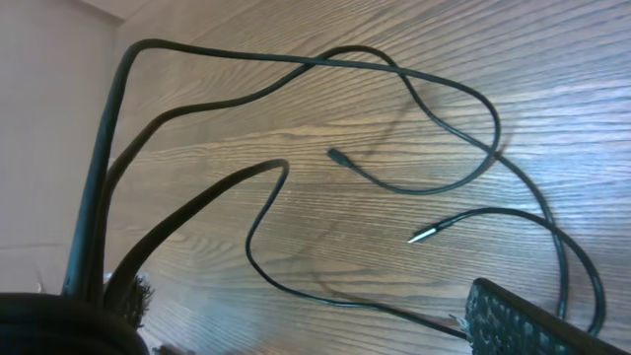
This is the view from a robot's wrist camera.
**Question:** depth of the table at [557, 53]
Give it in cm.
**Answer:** about 25.0 cm

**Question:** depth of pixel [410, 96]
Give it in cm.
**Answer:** about 32.4 cm

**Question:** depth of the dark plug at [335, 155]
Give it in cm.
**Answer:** about 37.7 cm

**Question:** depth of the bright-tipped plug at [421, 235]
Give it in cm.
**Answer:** about 30.4 cm

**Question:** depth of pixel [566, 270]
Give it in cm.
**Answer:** about 23.4 cm

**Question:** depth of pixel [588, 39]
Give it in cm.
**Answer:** about 23.9 cm

